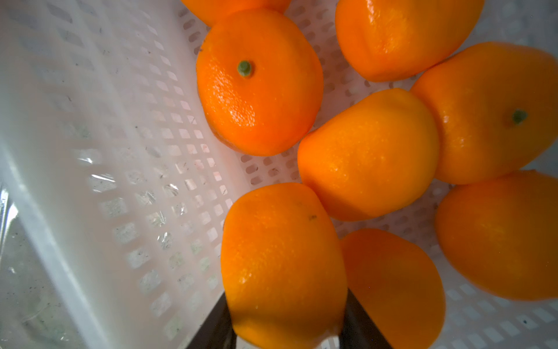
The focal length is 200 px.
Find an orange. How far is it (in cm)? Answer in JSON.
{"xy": [260, 75], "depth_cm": 9.4}
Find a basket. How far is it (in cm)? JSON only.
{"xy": [121, 175], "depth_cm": 7.8}
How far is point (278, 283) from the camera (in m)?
0.069
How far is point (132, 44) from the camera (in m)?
0.100
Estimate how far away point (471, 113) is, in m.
0.099
